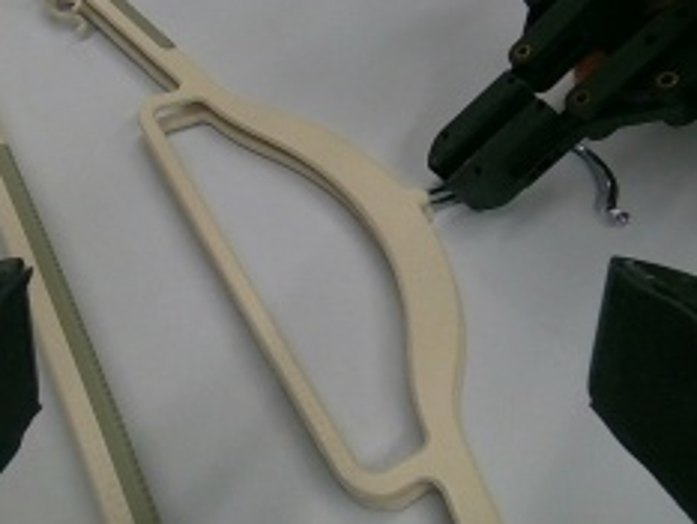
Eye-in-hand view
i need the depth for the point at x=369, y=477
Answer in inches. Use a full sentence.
From where the picture was taken, the point at x=369, y=477 is about 6.7 inches away.
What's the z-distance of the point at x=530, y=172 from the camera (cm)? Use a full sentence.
The point at x=530, y=172 appears at a camera distance of 22.0 centimeters.
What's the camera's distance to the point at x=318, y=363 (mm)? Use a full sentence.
Along the camera's viewing axis, the point at x=318, y=363 is 189 millimeters out.
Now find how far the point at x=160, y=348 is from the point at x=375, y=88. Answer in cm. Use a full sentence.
The 3D distance between the point at x=375, y=88 and the point at x=160, y=348 comes to 14.2 centimeters.
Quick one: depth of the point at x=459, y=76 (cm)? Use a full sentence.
The point at x=459, y=76 is at a depth of 27.9 centimeters.
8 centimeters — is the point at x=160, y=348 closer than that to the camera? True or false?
false
